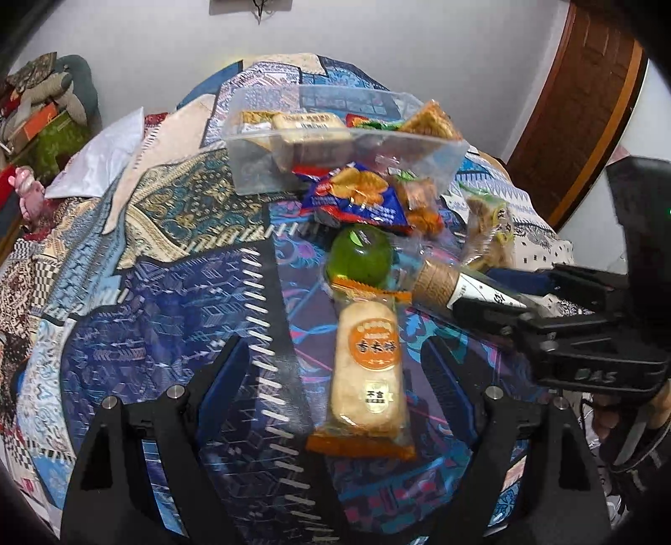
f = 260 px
(1) Distance from the surface at (485, 222) to the surface at (424, 89)?
(1) 74.5 centimeters
(2) 157.7 centimeters
Solution: 2
(2) Distance from the surface at (227, 378) to the surface at (206, 190)?
(1) 9.5 centimeters
(2) 22.1 centimeters
(3) 14.5 centimeters
(4) 6.3 centimeters
Solution: 2
(3) Distance from the surface at (541, 160) to the surface at (188, 366)?
(1) 476.3 centimeters
(2) 225.4 centimeters
Solution: 2
(4) Guess how far the surface at (188, 366) is from the lens.
(1) 21.8 centimeters
(2) 13.2 centimeters
(3) 7.9 centimeters
(4) 4.8 centimeters
Solution: 2
(5) Tell me the distance from the viewpoint to the surface at (424, 89).
(1) 125.1 centimeters
(2) 260.4 centimeters
Solution: 1
